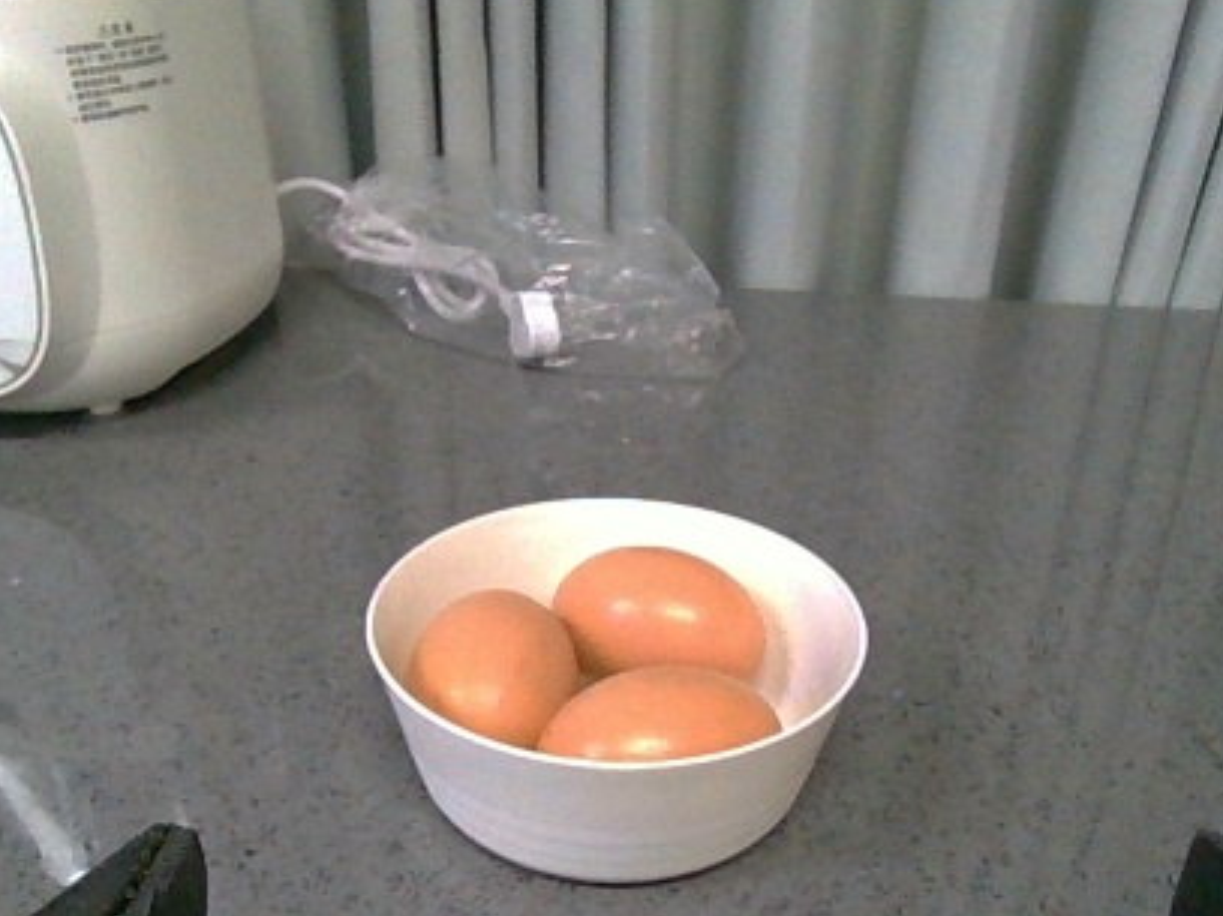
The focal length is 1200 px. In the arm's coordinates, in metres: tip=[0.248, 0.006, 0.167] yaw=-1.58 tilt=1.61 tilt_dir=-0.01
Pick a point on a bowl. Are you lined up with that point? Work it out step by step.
Bowl: pixel (581, 821)
Where the gripper would land if lowered straight down: below the picture
Gap right in the picture: about -0.009 m
Gap up in the picture: about 0.122 m
Picture right, in the arm's axes = (cos(yaw), sin(yaw)) = (cos(-1.58), sin(-1.58)) = (-0.009, -1.000)
Picture up, in the arm's axes = (-sin(yaw), cos(yaw)) = (1.000, -0.009)
Move = gap right * picture right + gap up * picture up = -0.009 * (-0.009, -1.000) + 0.122 * (1.000, -0.009) = (0.122, 0.008) m
New position = tip + move = (0.248, 0.006) + (0.122, 0.008) = (0.370, 0.014) m
Length of the move = sqrt(0.122^2 + 0.008^2) = 0.122 m
Lined up (within 0.02 m)? 0.122 >= 0.02, so no
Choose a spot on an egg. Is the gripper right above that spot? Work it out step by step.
Egg: pixel (674, 710)
Where the gripper would land if lowered straight down: below the picture
Gap right in the picture: about 0.012 m
Gap up in the picture: about 0.138 m
Picture right, in the arm's axes = (cos(yaw), sin(yaw)) = (cos(-1.58), sin(-1.58)) = (-0.009, -1.000)
Picture up, in the arm's axes = (-sin(yaw), cos(yaw)) = (1.000, -0.009)
Move = gap right * picture right + gap up * picture up = 0.012 * (-0.009, -1.000) + 0.138 * (1.000, -0.009) = (0.138, -0.013) m
New position = tip + move = (0.248, 0.006) + (0.138, -0.013) = (0.386, -0.007) m
Length of the move = sqrt(0.138^2 + (-0.013)^2) = 0.139 m
Lined up (within 0.02 m)? 0.139 >= 0.02, so no
